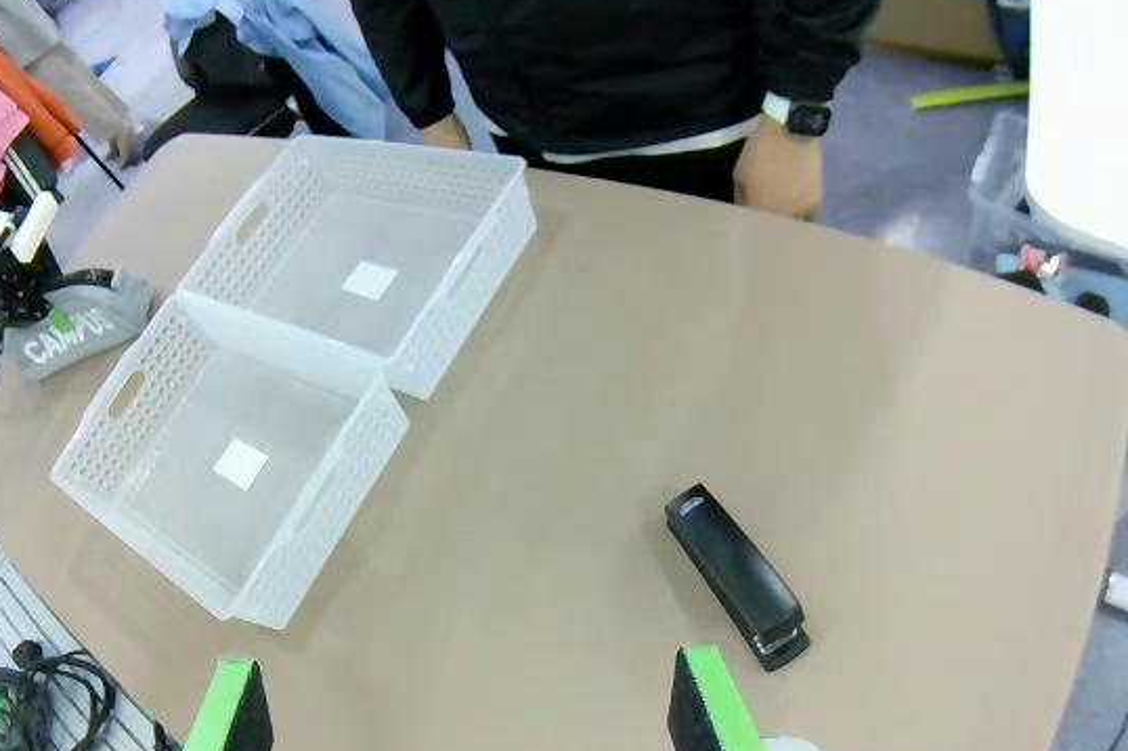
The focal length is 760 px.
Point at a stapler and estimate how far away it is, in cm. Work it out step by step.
Pixel: (734, 573)
Edge pixels: (713, 592), (764, 558)
Size in pixels = √((764 − 713)² + (592 − 558)²) = 61 px
Physical size ≈ 3.4 cm
Distance from the camera = focal length × physical size ÷ size in pixels = 760 × 3.4 ÷ 61 = 42.4 cm
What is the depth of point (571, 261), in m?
0.620
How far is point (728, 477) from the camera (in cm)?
48.7
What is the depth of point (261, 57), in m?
2.020
